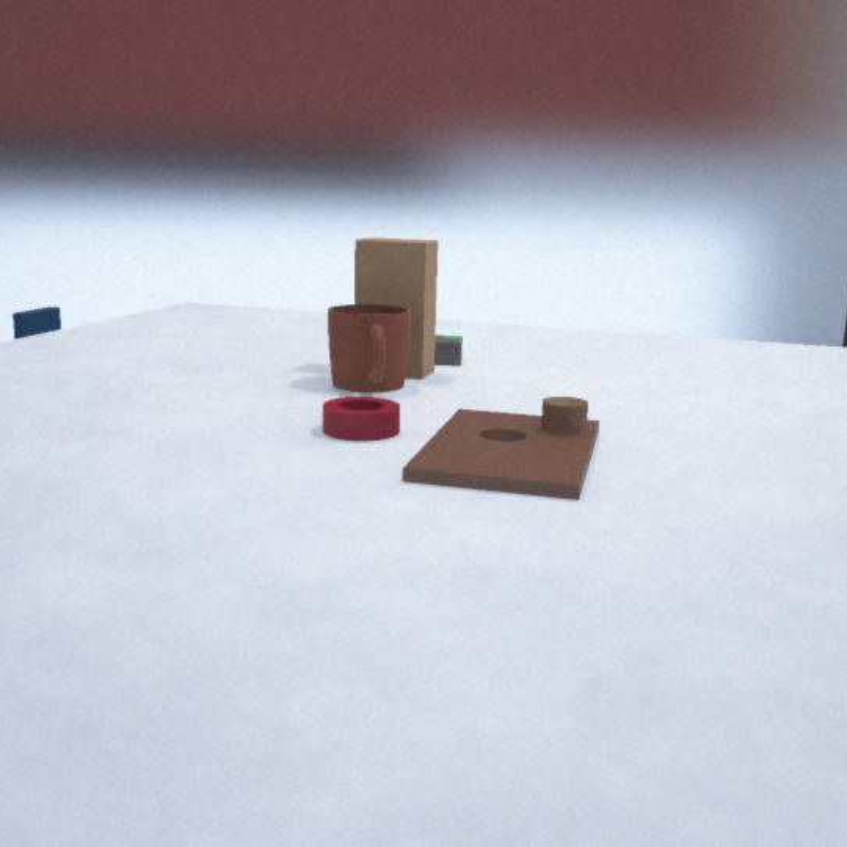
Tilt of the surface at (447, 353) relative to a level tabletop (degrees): 90 degrees
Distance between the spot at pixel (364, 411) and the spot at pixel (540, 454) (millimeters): 129 millimeters
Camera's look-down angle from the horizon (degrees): 14 degrees
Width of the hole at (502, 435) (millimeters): 32 millimeters
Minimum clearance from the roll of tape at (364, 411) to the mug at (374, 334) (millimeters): 64 millimeters
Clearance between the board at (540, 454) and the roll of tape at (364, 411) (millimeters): 31 millimeters
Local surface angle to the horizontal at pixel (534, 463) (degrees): 0 degrees
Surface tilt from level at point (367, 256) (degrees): 90 degrees
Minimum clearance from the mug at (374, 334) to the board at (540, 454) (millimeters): 82 millimeters
